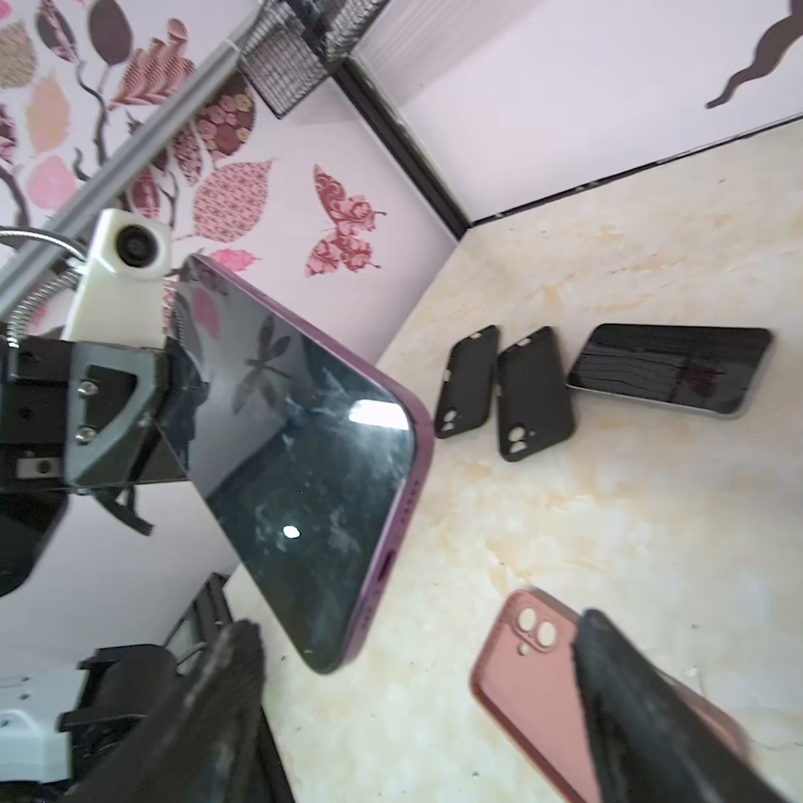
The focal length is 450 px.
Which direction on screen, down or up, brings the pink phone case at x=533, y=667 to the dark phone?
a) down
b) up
b
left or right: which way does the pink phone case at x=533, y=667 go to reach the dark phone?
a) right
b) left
a
